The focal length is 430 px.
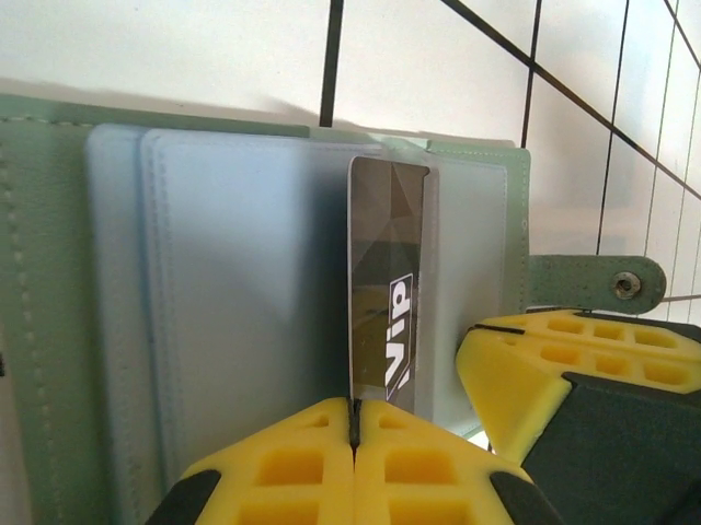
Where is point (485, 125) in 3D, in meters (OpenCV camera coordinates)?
(0.048, -0.049, 0.151)

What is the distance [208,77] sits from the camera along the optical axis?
0.274ft

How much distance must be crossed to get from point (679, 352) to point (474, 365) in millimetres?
55

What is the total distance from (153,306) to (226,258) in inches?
0.62

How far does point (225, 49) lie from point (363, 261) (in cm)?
5.1

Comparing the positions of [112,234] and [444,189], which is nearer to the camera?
[112,234]

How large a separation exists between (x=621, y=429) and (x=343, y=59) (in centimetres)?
11.2

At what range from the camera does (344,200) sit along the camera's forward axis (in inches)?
4.06

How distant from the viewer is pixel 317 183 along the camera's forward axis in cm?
9.8

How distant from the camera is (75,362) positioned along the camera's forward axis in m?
0.072

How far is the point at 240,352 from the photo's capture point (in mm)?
89

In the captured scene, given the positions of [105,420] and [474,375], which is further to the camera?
[474,375]

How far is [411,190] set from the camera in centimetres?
10.7

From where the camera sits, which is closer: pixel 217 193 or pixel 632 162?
pixel 217 193

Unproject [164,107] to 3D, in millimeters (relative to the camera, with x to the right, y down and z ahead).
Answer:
(-34, -29, 79)

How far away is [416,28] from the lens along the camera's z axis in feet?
0.401

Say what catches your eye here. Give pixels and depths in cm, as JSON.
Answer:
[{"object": "white tiled counter", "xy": [165, 45], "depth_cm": 7.8}, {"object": "black credit card", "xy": [386, 273], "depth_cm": 10.1}, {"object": "green strap", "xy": [581, 282], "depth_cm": 16.5}, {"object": "open card holder", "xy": [242, 295], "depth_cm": 8.7}]

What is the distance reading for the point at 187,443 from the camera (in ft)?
0.276
